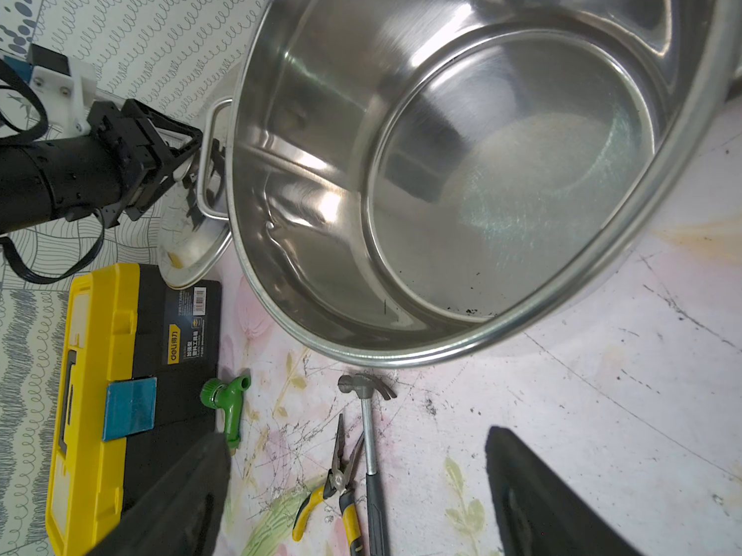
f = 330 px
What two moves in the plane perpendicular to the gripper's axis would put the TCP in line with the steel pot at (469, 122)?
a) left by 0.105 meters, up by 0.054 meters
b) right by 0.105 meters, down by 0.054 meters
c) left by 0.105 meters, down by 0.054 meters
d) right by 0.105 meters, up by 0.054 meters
d
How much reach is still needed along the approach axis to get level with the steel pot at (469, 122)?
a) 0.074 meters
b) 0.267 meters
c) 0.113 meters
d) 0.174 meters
b
